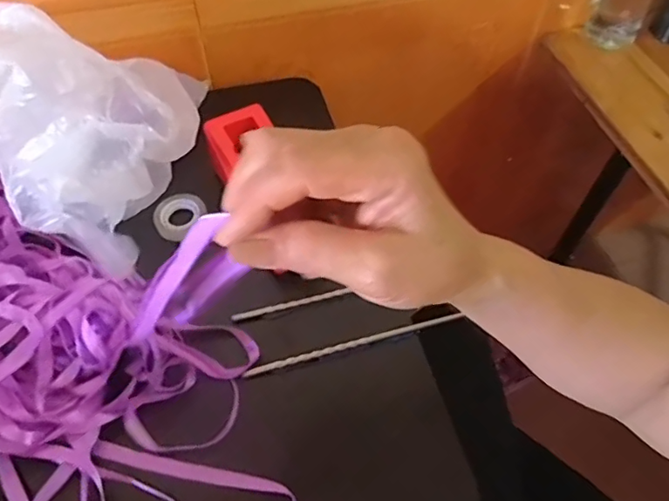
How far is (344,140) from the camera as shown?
206 millimetres

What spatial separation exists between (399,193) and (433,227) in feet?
0.07

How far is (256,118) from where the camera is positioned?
0.50 meters

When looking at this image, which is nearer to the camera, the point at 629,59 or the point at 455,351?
the point at 455,351

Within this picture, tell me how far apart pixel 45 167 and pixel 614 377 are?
0.41 meters

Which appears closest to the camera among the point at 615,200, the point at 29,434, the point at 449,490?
the point at 29,434

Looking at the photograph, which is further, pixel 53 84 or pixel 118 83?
pixel 118 83

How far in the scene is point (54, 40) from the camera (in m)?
0.35

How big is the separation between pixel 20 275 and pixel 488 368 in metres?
0.37

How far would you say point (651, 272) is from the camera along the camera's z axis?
1223 millimetres

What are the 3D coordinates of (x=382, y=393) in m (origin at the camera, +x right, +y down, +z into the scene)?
(0.048, 0.136, 0.524)

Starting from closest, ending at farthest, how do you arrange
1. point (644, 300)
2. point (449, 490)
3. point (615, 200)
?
point (644, 300)
point (449, 490)
point (615, 200)

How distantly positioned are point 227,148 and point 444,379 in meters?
0.27

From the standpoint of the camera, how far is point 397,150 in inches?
8.02

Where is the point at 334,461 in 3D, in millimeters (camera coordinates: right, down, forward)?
(1, 195, 517)

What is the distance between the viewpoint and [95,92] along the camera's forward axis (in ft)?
1.21

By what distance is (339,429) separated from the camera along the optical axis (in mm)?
522

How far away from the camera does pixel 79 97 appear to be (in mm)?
366

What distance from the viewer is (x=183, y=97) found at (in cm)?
48.8

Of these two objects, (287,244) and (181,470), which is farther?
(181,470)

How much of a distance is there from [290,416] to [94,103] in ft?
1.06

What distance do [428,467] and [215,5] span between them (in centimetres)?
51.4

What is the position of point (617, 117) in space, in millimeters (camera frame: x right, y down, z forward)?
(352, -165, 623)
